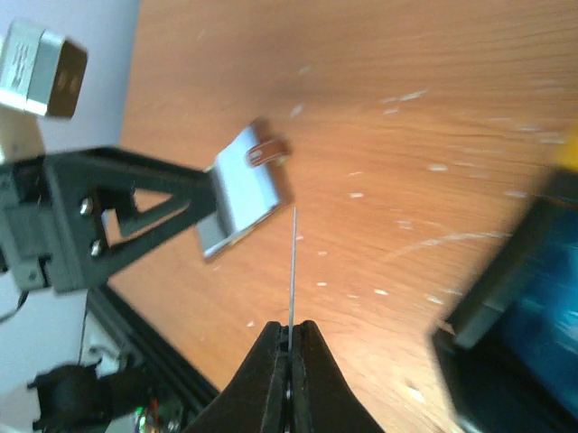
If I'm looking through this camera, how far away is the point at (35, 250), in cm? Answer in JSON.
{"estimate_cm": 16.1}
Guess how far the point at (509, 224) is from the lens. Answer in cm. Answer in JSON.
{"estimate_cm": 21.5}
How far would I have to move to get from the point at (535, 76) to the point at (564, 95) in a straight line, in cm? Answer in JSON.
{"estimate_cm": 2.0}
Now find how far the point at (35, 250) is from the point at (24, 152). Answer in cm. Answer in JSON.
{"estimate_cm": 5.8}
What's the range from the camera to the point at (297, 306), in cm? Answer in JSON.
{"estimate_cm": 33.1}
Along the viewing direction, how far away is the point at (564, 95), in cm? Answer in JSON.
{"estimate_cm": 19.9}
